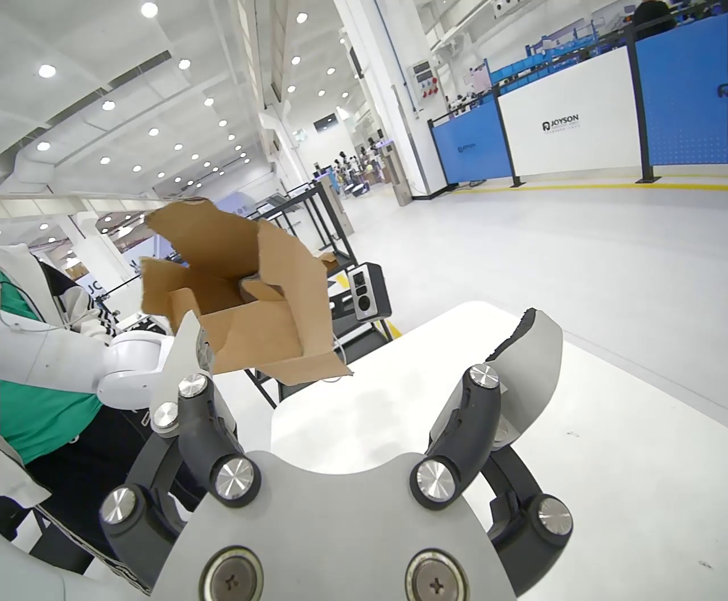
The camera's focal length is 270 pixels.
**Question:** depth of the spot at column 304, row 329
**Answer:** 17.5 cm

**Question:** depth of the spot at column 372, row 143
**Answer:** 528.7 cm

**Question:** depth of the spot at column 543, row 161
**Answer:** 280.6 cm

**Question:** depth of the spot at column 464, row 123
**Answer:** 346.4 cm

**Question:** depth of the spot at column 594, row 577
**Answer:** 22.4 cm

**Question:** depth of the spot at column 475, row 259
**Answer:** 224.0 cm

